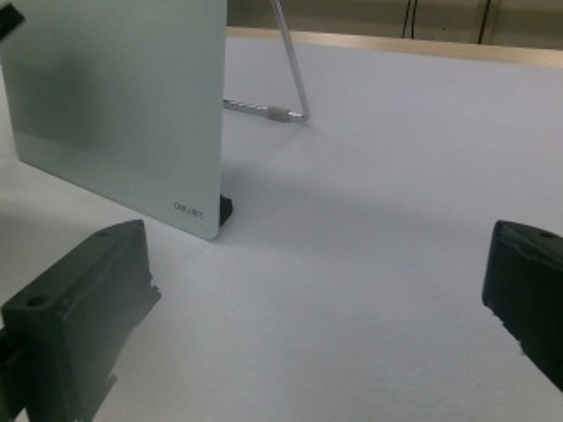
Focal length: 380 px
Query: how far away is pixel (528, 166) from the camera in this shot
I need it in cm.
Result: 24.4 centimeters
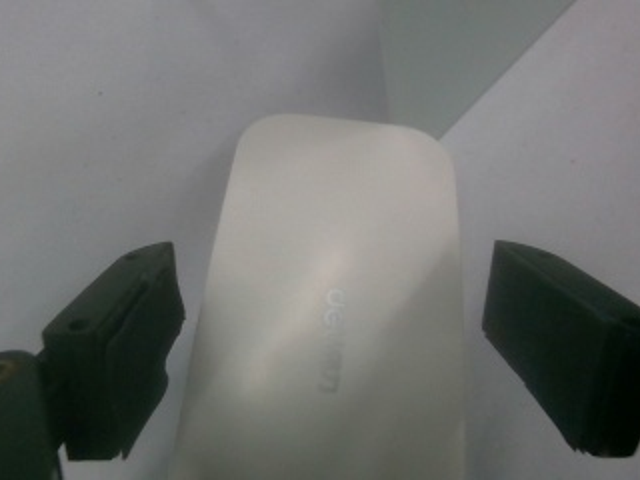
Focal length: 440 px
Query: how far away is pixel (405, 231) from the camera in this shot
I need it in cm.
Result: 11.4 centimeters
